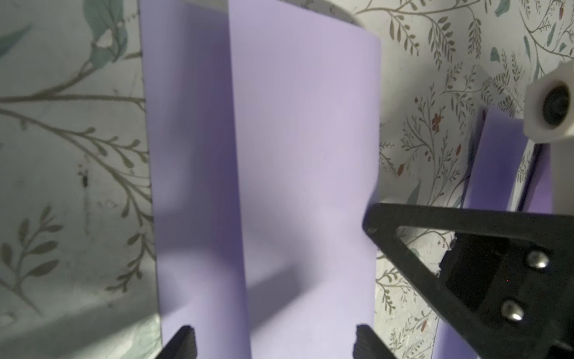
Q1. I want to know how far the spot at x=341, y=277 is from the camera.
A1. 136mm

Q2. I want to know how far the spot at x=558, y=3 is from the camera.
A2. 326mm

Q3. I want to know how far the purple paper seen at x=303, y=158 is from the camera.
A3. 117mm

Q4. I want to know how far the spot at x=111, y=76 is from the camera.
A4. 82mm

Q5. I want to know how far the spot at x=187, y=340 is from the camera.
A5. 83mm

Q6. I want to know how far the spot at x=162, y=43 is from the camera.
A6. 89mm

